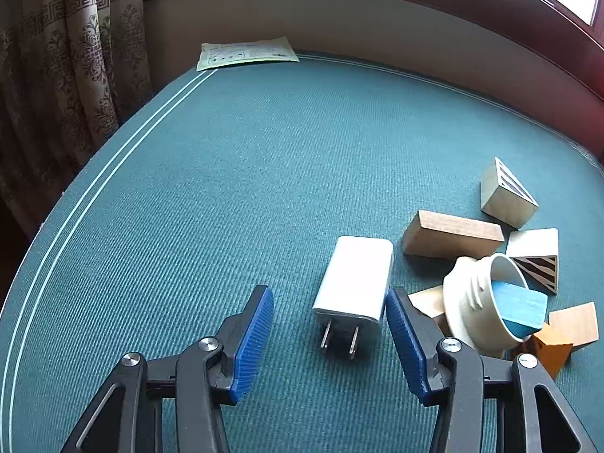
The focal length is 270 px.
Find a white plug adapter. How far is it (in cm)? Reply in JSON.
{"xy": [348, 304], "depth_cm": 10.7}
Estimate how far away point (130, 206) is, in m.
0.155
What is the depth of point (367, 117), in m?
0.259
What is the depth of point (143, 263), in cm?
13.2
